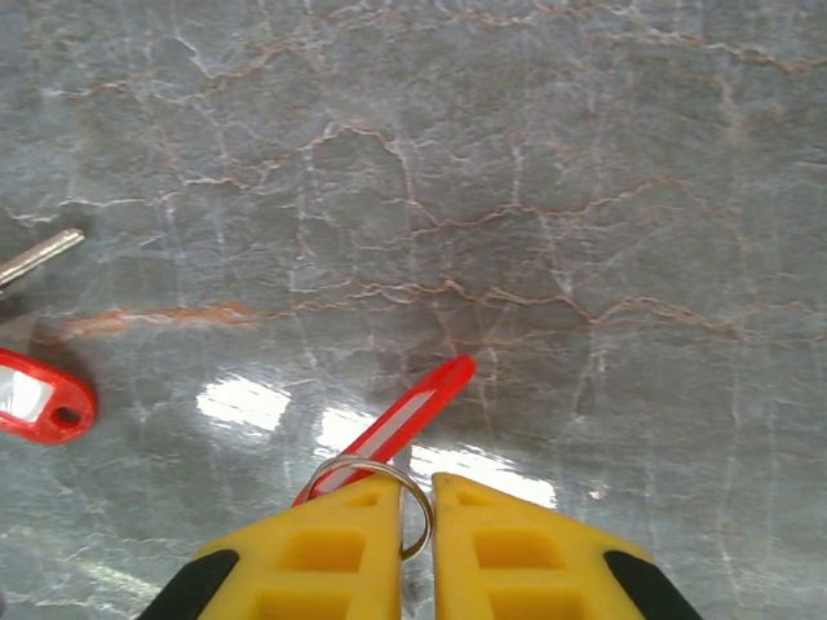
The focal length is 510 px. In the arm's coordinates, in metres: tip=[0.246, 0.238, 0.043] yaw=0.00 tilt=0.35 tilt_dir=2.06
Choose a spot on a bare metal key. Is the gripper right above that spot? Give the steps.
Bare metal key: at (39, 256)
Going straight down, the gripper lands at: (440, 433)
Error right in the picture ≈ -0.103 m
Error up in the picture ≈ 0.042 m
Picture right, in the arm's axes = (cos(yaw), sin(yaw)) = (cos(0.00), sin(0.00)) = (1.000, 0.000)
Picture up, in the arm's axes = (-sin(yaw), cos(yaw)) = (0.000, 1.000)
Move = error right × picture right + error up × picture up = -0.103 × (1.000, 0.000) + 0.042 × (0.000, 1.000) = (-0.103, 0.042) m
Target = tip + move = (0.246, 0.238) + (-0.103, 0.042) = (0.143, 0.280) m
Distance to move = √((-0.103)² + 0.042²) = 0.111 m
Lined up (within 0.02 m)? 0.111 ≥ 0.02, so no
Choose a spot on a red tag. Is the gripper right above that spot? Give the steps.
Red tag: at (403, 417)
Going straight down, the gripper lands at: (440, 433)
Error right in the picture ≈ -0.007 m
Error up in the picture ≈ 0.009 m
Picture right, in the arm's axes = (cos(yaw), sin(yaw)) = (cos(0.00), sin(0.00)) = (1.000, 0.000)
Picture up, in the arm's axes = (-sin(yaw), cos(yaw)) = (0.000, 1.000)
Move = error right × picture right + error up × picture up = -0.007 × (1.000, 0.000) + 0.009 × (0.000, 1.000) = (-0.007, 0.009) m
Target = tip + move = (0.246, 0.238) + (-0.007, 0.009) = (0.239, 0.247) m
Distance to move = √((-0.007)² + 0.009²) = 0.011 m
Lined up (within 0.02 m)? 0.011 < 0.02, so yes
